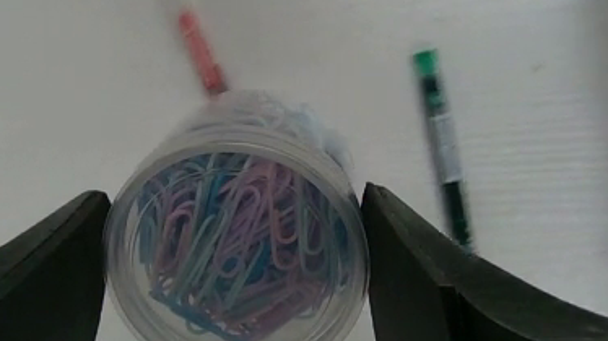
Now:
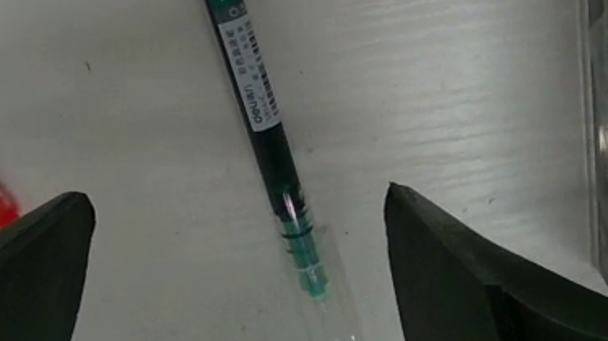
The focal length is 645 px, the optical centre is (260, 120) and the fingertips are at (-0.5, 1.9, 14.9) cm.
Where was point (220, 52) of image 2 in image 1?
[428, 135]
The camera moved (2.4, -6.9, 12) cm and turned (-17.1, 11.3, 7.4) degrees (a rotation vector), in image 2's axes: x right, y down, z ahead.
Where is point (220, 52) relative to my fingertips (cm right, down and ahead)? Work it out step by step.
Match in image 1: (428, 135)
Lens distortion: small
With the camera's turn undone = (428, 135) rotated by (17.1, -11.3, -7.4) degrees = (289, -74)
Disparity in y = -74 − 52 = -126 px
Pixels from centre = -74 − 120 = -194 px
Depth = (focal length × move down − pixels from centre × move ahead) / disparity = (645 × (-6.9) − (-194) × 12) / (-126) = (-4450.5 − (-2328)) / (-126) = -2122.5 / (-126) = 16.8 cm
Right of the camera = (x − centre x) × depth / focal length = (220 − 260) × 16.8 / 645 = -1.0 cm
Down from the camera = (y − centre y) × depth / focal length = (52 − 120) × 16.8 / 645 = -1.8 cm
From the fingertips = (right, down, depth) − fingertips = (-1.0, -1.8, 16.8) − (-0.5, 1.9, 14.9) = (-0.5, -3.7, 1.9) cm
Would the fingertips close on that exact spot? no
